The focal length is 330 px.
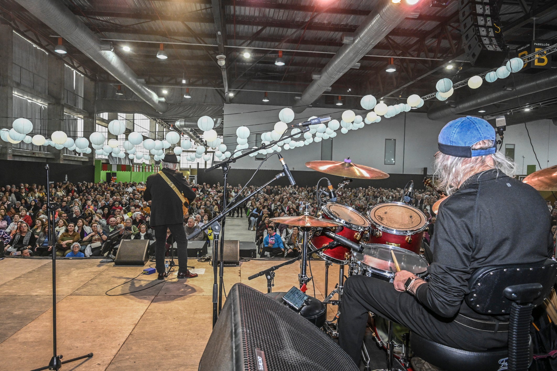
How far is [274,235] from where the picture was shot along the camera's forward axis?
7.00 m

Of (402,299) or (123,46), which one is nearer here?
(402,299)

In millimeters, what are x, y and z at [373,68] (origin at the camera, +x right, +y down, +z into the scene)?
(3886, -4783, 13703)

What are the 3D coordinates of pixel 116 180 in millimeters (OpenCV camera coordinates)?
(-11191, -343, 23031)

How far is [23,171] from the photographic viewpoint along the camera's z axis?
44.5ft

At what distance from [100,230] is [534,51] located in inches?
361

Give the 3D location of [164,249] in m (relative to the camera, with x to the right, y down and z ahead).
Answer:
(-1.28, 0.72, 3.73)

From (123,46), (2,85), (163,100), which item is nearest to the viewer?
(123,46)

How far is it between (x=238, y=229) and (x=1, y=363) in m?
10.2

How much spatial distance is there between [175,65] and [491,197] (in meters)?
14.3

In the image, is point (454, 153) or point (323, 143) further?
point (323, 143)

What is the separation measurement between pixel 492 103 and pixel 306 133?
7081mm

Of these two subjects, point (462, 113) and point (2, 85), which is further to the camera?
point (462, 113)

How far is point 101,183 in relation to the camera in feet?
59.1

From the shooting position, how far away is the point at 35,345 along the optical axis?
7.43ft

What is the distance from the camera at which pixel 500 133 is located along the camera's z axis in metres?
2.59

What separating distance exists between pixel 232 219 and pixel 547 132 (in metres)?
18.0

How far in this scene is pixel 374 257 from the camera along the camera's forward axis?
2326 mm

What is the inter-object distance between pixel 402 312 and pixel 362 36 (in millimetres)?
6776

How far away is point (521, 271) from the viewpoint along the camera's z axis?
1.14m

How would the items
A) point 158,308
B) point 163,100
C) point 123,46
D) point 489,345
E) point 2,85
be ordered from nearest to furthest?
point 489,345, point 158,308, point 123,46, point 2,85, point 163,100

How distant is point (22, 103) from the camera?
14.0 m

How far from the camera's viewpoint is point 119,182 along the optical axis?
69.8 ft
